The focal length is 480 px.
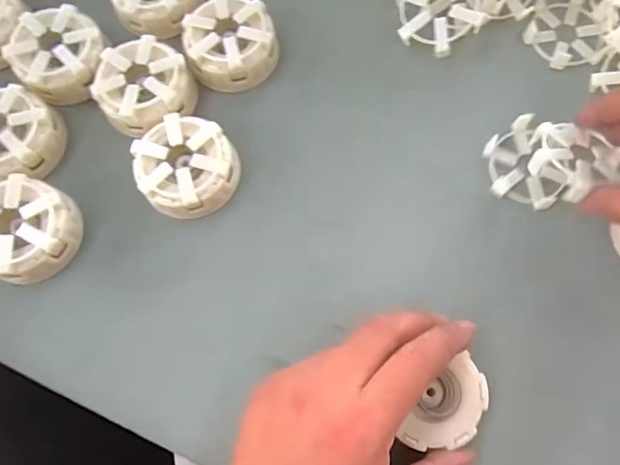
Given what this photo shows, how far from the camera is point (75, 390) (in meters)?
0.293

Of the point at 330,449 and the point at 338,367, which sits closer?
the point at 330,449

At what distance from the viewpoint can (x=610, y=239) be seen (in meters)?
0.303

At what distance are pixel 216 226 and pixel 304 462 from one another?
0.161m

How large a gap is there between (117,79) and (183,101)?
0.141ft

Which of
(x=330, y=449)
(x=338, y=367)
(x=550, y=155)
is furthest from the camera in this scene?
(x=550, y=155)

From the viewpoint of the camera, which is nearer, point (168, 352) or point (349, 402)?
point (349, 402)

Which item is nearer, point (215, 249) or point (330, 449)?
point (330, 449)

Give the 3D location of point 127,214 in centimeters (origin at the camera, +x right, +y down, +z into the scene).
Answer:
(-12.0, -1.2, 32.3)

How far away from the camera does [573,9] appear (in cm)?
34.4

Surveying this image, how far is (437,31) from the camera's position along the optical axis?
32.4 cm

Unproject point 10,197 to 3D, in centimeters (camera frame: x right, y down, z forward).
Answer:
(-17.9, -2.1, 29.5)

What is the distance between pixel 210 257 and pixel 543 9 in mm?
291

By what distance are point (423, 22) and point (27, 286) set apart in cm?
30.9

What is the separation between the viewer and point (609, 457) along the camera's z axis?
0.900ft

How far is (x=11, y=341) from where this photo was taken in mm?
300

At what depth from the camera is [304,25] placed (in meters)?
0.356

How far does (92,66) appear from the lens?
0.321 metres

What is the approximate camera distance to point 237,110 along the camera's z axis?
337 mm

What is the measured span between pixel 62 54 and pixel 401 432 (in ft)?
1.021

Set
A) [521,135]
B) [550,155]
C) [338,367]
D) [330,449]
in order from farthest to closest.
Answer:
[521,135]
[550,155]
[338,367]
[330,449]

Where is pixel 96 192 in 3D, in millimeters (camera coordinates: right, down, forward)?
(-142, -26, 327)

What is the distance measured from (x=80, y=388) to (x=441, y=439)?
8.40 inches
